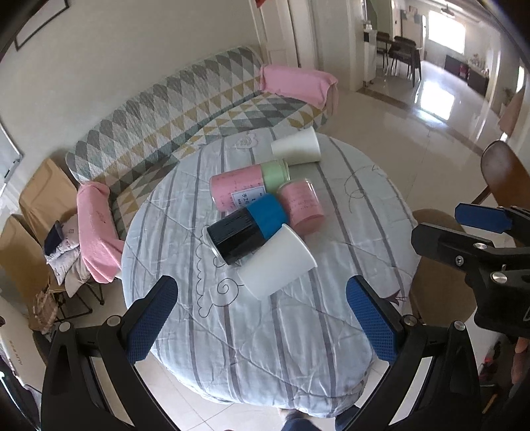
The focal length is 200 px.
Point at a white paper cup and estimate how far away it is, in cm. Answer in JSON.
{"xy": [284, 258], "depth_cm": 23.7}
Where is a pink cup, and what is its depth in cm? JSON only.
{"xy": [297, 196], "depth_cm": 28.8}
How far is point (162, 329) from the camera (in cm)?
26.0
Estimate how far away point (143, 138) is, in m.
1.04
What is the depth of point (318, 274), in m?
0.27
